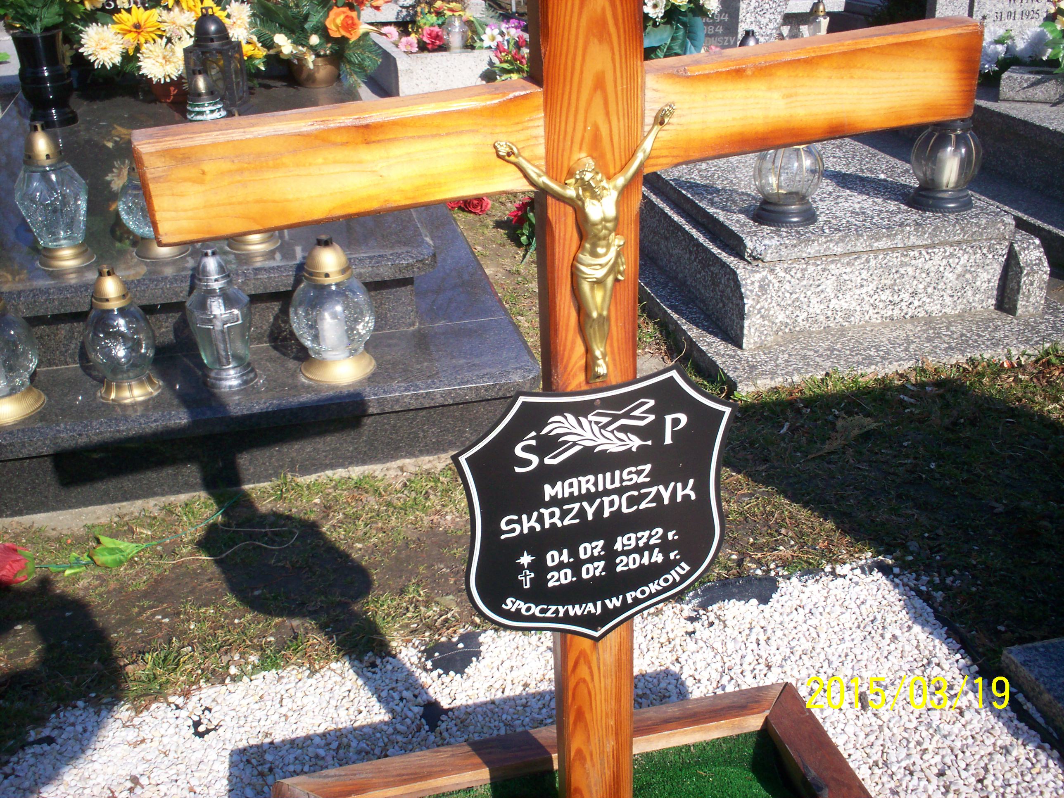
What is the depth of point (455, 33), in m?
5.171
